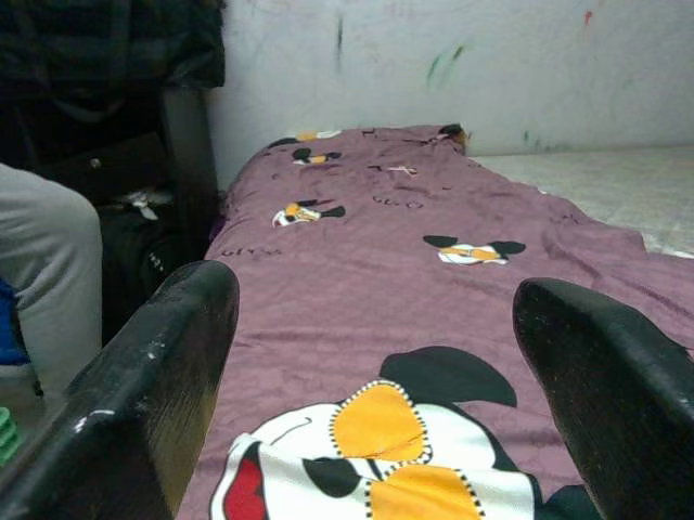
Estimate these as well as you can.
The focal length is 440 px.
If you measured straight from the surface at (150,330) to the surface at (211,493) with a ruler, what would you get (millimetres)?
264 mm
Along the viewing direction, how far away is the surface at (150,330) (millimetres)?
The camera is 66 mm from the surface at (150,330).
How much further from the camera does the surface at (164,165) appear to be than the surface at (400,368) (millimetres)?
601 mm behind.
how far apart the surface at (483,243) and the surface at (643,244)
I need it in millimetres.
Estimated: 225 mm.
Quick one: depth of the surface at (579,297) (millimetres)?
83 mm, roughly.
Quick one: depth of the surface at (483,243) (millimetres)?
It's 666 mm away.
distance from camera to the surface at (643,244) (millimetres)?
I'd estimate 636 mm.
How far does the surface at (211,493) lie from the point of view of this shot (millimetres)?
I'd say 283 mm.
